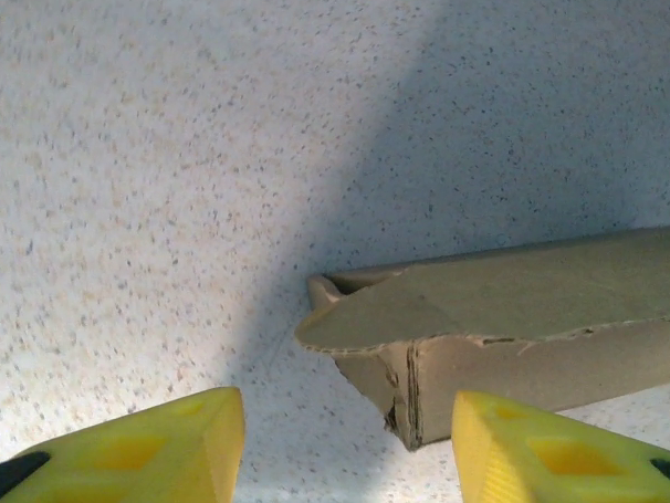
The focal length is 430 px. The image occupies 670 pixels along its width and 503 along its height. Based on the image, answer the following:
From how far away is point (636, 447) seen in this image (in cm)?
6.5

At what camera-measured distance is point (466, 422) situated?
0.084m

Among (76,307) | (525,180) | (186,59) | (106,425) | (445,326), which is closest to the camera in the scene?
(106,425)

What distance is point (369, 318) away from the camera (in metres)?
0.126

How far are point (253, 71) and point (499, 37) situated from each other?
20.2cm

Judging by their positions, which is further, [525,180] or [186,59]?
[525,180]

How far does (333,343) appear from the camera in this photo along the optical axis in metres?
0.118

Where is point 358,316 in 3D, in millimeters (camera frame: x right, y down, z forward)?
(7, 20, 130)

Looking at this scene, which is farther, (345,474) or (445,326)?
(345,474)

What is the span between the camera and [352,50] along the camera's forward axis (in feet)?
1.050

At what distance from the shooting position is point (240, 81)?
0.301m

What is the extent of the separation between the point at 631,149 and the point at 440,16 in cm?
20.3

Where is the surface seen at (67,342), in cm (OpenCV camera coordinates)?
(-16.7, 5.7, 26.9)

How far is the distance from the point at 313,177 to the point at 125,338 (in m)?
0.164

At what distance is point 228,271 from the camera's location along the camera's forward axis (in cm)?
29.2

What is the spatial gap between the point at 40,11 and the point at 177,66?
88 mm

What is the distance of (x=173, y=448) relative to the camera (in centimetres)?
6.7

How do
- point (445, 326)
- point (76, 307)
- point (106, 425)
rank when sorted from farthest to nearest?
point (76, 307) → point (445, 326) → point (106, 425)

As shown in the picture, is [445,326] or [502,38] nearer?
[445,326]

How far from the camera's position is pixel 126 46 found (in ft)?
0.942

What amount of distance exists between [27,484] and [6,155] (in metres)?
0.282

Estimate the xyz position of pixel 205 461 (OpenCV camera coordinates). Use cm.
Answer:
(-2.2, 3.5, 7.1)

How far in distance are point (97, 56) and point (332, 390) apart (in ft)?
0.897
